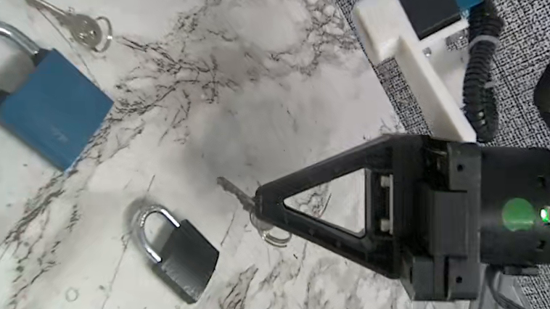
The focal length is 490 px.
Input: Of the blue padlock at (54, 112) and the small dark padlock at (189, 257), how many sit further right in the photo than the small dark padlock at (189, 257): none or one?
Output: None.
Input: Once the picture is rotated 180 degrees, which would have the smaller top-origin y pixel value, the small silver key at (92, 34) or the blue padlock at (54, 112)?
Output: The blue padlock.
Input: To slide the small dark padlock at (189, 257) toward the blue padlock at (54, 112), which way do I push it, left or right, from the camera's view?
Output: Left.
